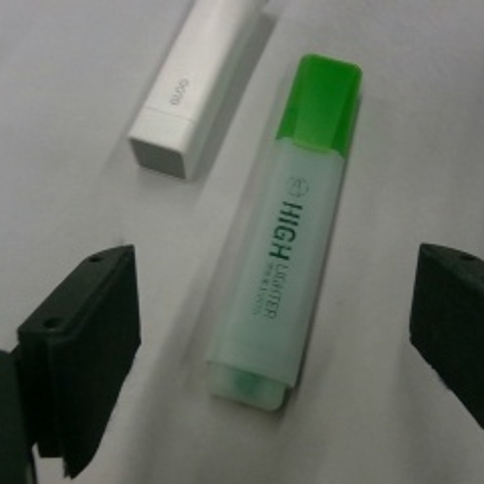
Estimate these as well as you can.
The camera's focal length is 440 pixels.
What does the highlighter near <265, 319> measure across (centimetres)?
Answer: Around 2.4 centimetres.
